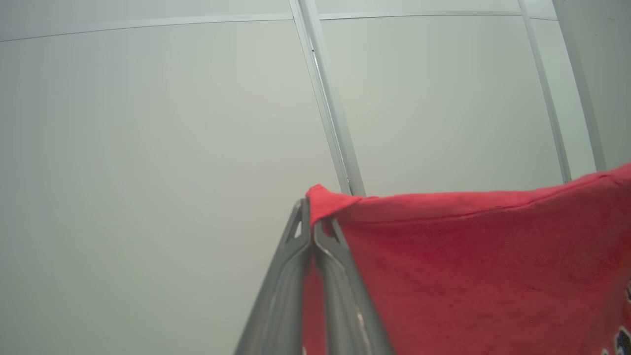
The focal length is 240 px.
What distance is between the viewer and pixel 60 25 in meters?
0.46

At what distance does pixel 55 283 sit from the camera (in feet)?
1.47

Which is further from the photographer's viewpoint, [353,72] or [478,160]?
[478,160]

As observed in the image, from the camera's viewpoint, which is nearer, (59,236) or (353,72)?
(59,236)

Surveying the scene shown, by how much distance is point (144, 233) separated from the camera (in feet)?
1.68

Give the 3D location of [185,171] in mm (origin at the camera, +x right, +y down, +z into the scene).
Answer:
(-296, -38, 547)

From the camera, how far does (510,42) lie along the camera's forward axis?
0.94 m

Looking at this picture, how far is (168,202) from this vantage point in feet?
1.75

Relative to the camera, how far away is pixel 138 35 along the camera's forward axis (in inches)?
20.38

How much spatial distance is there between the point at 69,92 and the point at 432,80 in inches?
38.18

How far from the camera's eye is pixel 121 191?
500 millimetres

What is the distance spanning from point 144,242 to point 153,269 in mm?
62

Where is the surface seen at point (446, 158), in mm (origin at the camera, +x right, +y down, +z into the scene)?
(446, -104, 818)

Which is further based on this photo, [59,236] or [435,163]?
[435,163]

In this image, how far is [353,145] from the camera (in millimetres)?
703

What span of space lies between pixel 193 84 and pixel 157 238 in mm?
358

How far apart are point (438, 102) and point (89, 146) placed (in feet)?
3.15

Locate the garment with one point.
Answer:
[468,262]
